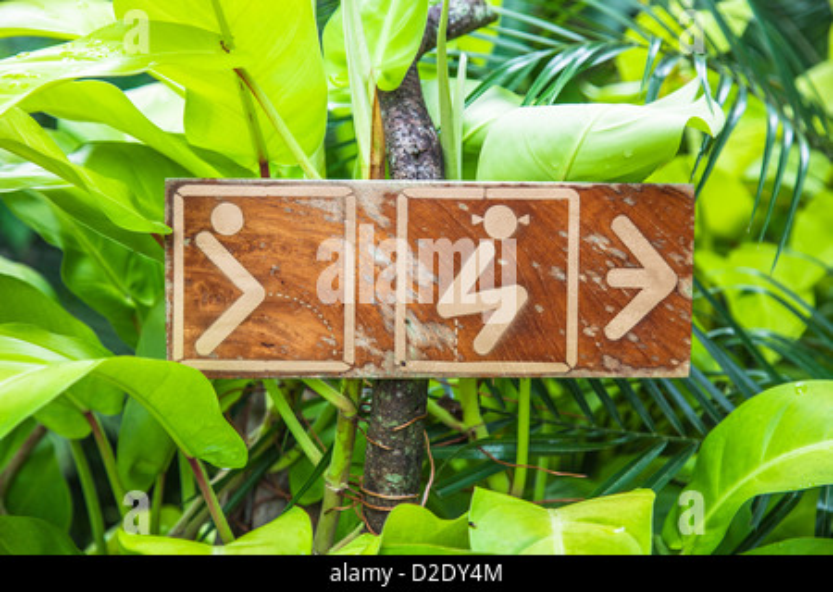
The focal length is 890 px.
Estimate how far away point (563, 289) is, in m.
0.772
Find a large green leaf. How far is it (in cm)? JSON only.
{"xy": [593, 139], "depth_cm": 75.6}
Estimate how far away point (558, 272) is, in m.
0.772
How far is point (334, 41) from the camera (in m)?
0.932
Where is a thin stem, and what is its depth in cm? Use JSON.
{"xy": [337, 472], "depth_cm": 83.1}
